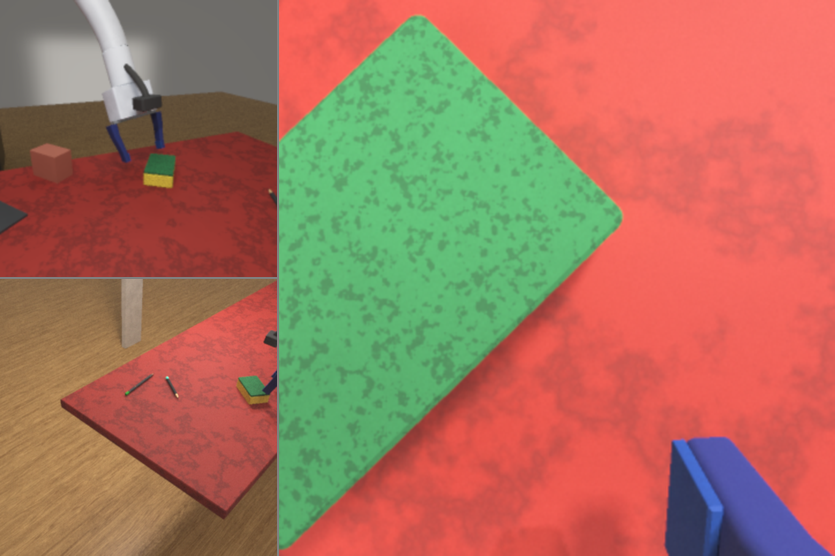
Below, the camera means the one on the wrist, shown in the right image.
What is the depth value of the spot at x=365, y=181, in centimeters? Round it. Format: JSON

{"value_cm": 12}

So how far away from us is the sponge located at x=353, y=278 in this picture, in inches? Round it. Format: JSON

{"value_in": 5}

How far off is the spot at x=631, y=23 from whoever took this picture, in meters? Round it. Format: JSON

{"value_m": 0.15}

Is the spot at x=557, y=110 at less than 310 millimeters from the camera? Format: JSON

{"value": true}

